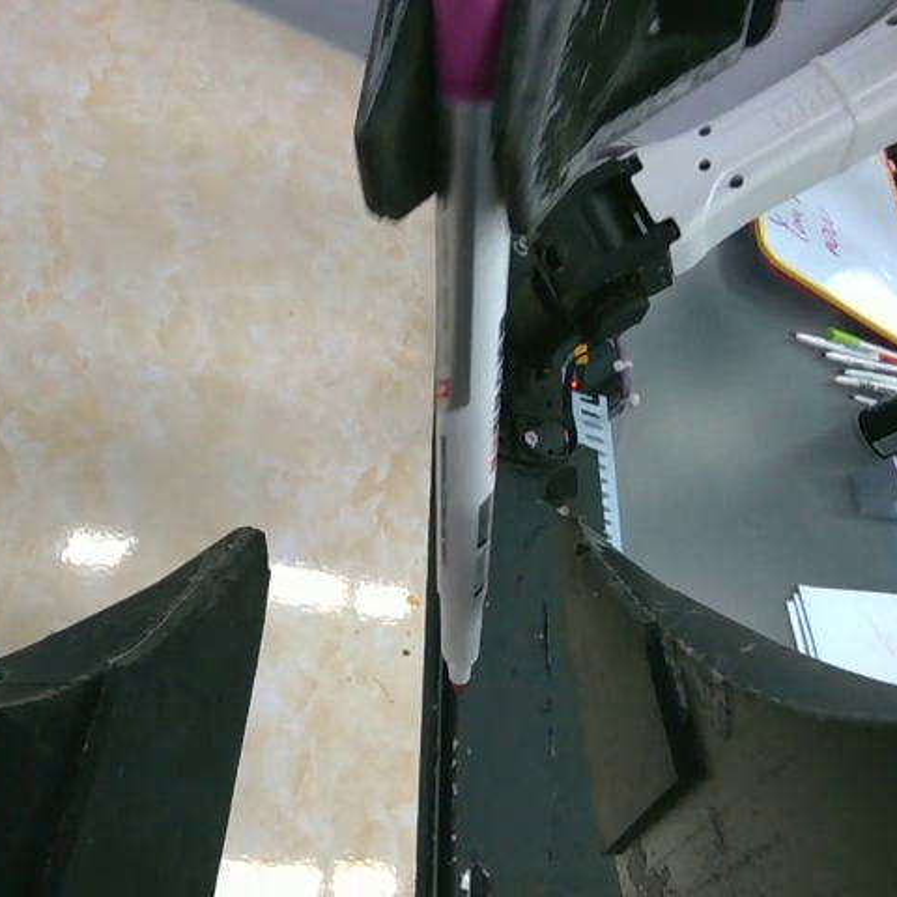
The gap from the gripper tips to the magenta marker is around 7.5 centimeters.
